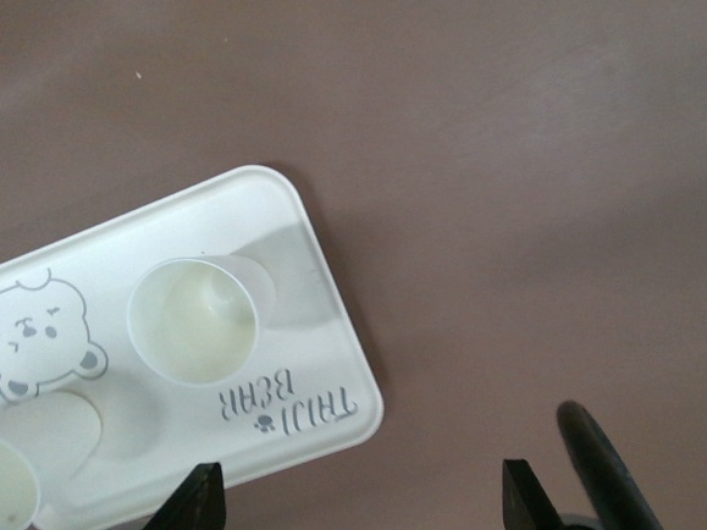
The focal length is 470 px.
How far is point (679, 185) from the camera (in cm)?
33.0
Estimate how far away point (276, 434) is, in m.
0.37
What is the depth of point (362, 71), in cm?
31.4
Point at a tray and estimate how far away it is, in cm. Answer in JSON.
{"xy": [305, 402], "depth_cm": 36.5}
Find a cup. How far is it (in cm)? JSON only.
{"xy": [199, 312], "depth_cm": 35.0}
